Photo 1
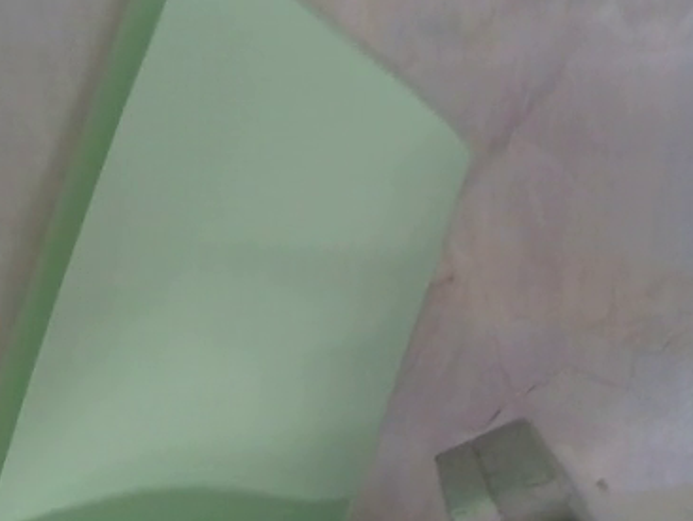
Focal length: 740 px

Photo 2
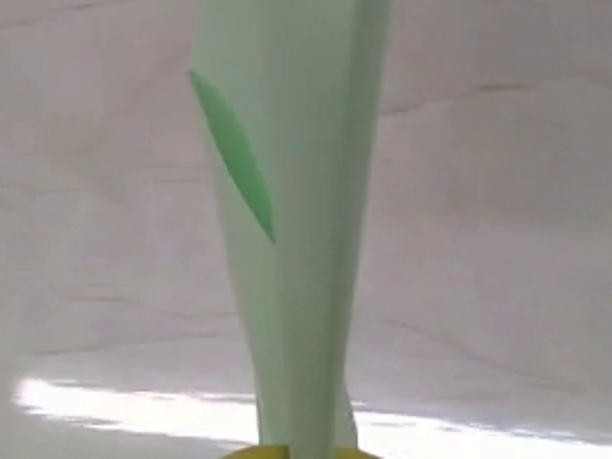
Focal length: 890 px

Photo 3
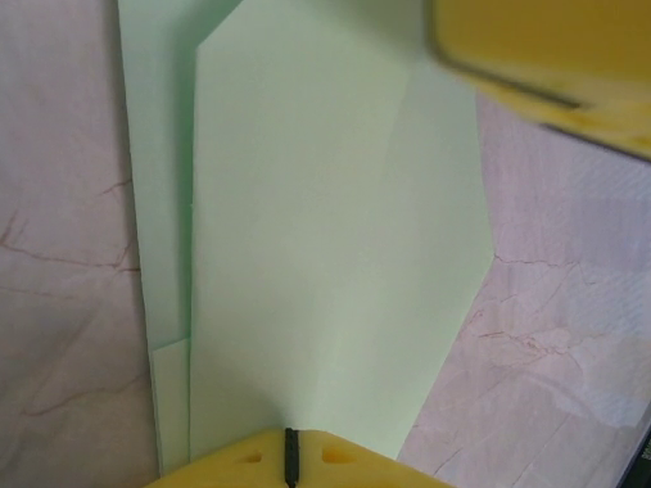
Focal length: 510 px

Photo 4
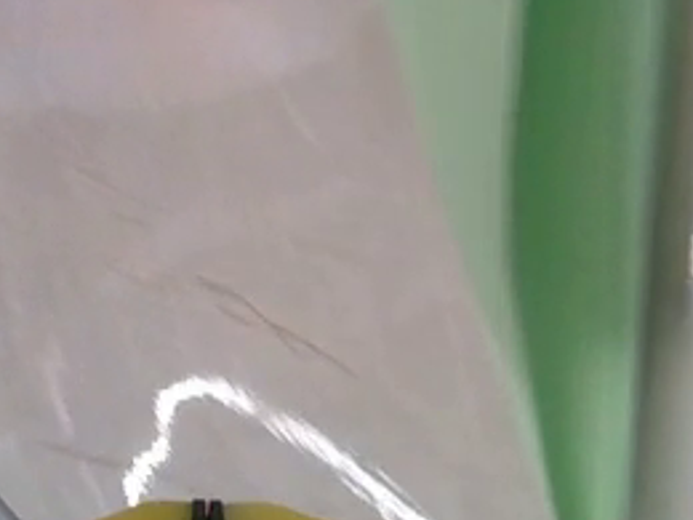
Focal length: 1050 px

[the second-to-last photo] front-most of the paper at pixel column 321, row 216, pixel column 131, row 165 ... pixel column 131, row 165
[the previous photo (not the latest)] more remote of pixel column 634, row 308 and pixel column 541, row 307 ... pixel column 634, row 308
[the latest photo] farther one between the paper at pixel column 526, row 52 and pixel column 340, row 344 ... pixel column 340, row 344
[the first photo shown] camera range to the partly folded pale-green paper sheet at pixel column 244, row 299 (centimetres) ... 14.9
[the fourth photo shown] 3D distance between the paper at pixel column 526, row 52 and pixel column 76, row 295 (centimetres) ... 11.3
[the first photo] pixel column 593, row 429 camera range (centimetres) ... 28.6
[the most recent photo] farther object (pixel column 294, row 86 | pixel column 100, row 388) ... pixel column 100, row 388
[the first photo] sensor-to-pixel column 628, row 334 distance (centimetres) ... 29.5
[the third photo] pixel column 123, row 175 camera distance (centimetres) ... 6.6
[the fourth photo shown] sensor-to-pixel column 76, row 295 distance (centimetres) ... 20.1
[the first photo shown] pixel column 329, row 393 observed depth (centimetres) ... 17.1
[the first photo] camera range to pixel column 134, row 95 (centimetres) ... 12.5
